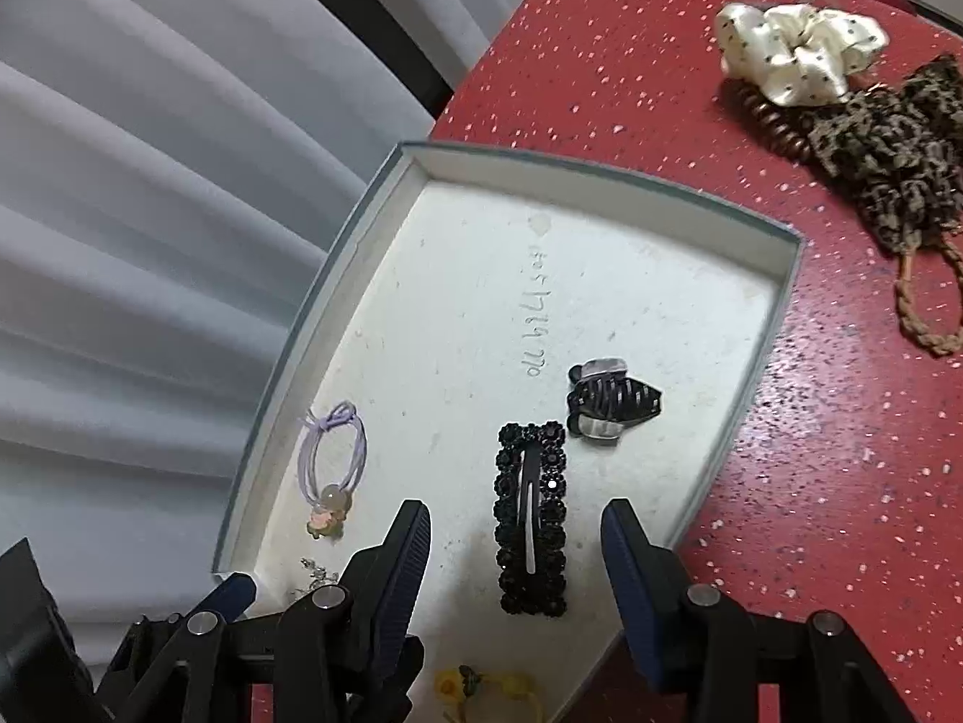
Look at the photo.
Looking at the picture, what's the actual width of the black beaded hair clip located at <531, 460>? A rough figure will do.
3 cm
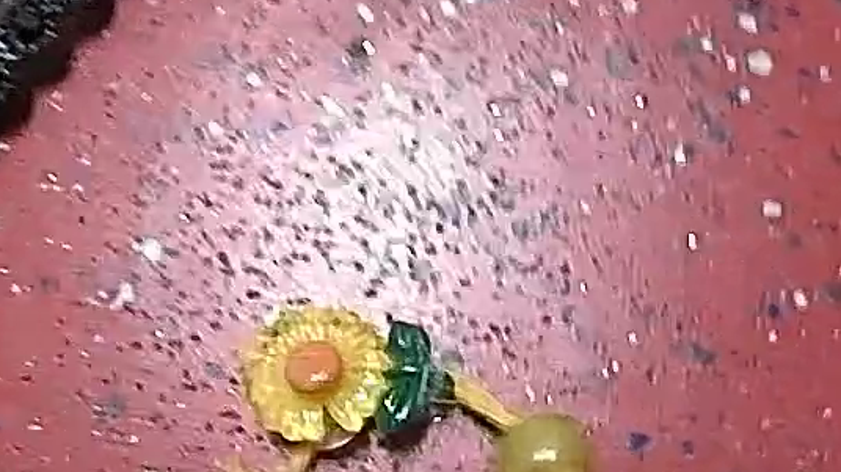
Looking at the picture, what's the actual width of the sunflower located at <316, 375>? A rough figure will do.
2 cm
